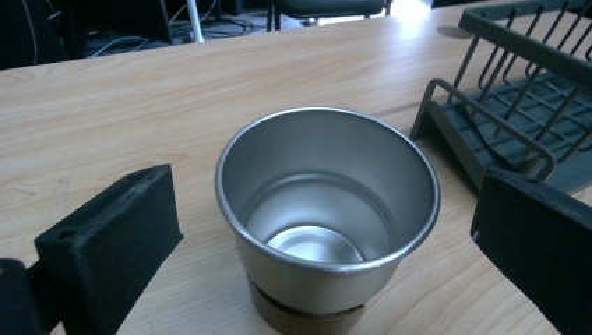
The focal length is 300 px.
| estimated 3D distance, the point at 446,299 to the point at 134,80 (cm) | 32.9 |
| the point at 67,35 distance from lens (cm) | 142.7 |
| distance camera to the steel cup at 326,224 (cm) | 18.1 |
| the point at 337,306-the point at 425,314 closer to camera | point at 337,306 |
